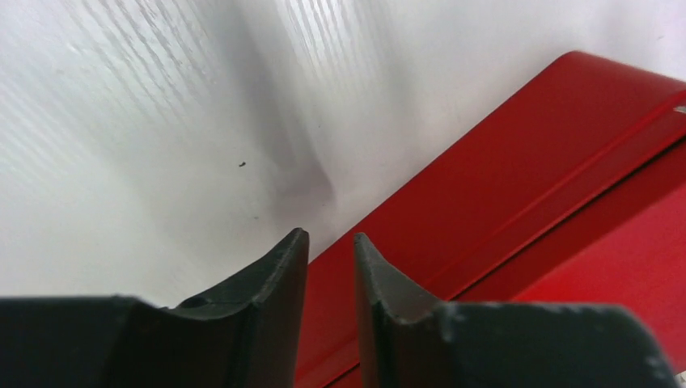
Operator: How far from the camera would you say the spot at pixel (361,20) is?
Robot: Approximately 0.129 m
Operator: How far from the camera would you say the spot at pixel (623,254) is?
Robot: Approximately 0.118 m
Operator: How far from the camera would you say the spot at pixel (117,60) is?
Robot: Approximately 0.118 m
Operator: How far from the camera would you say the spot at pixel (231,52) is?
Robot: Approximately 0.125 m
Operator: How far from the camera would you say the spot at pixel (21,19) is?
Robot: Approximately 0.107 m
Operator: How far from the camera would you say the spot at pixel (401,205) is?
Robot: Approximately 0.172 m
